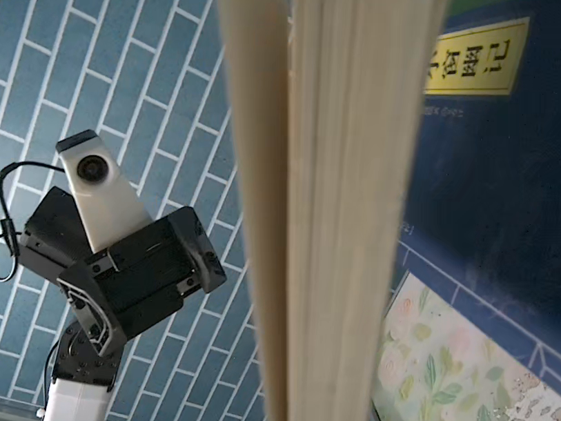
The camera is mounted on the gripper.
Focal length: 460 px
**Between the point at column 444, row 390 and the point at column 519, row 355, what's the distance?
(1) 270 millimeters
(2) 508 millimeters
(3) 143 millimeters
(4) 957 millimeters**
2

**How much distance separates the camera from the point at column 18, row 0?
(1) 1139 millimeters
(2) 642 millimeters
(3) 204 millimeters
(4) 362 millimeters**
2

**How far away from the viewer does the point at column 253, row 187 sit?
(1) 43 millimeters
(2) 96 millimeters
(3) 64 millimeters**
3

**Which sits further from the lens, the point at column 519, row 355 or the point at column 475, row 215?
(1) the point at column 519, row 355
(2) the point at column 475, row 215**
2

